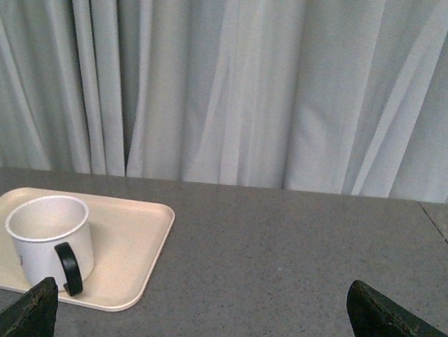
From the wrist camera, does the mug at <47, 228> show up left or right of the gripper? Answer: Left.
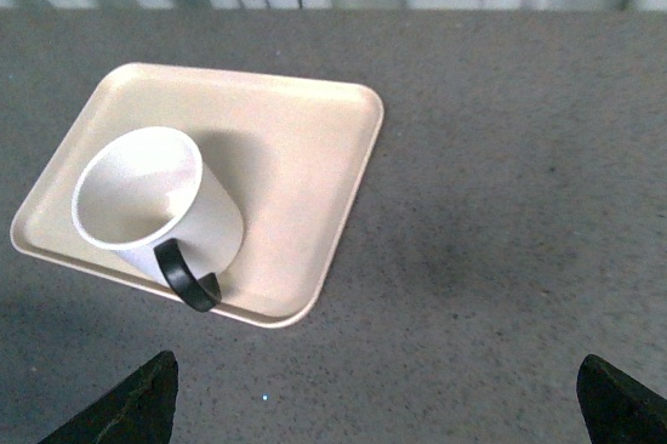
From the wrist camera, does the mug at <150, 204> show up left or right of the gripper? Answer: Left.
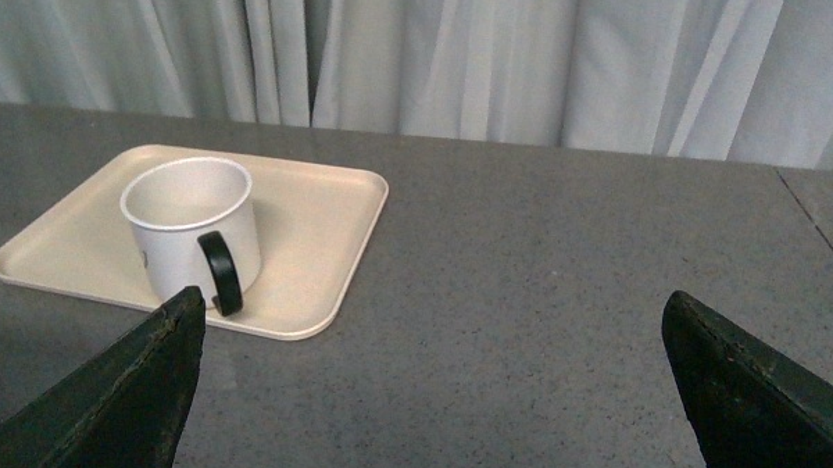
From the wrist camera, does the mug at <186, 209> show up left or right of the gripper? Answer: Left.
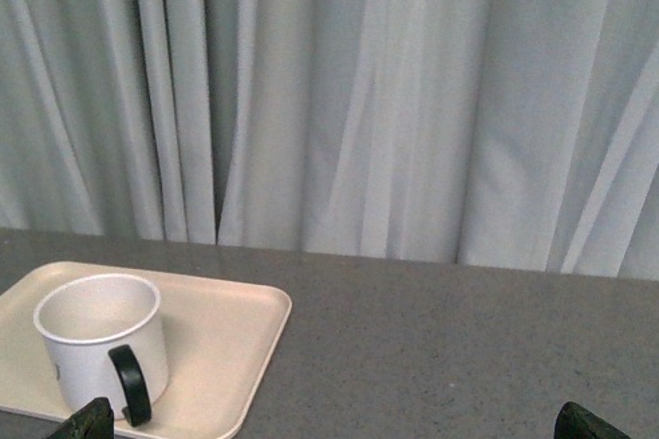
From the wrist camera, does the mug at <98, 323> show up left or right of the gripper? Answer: Left.
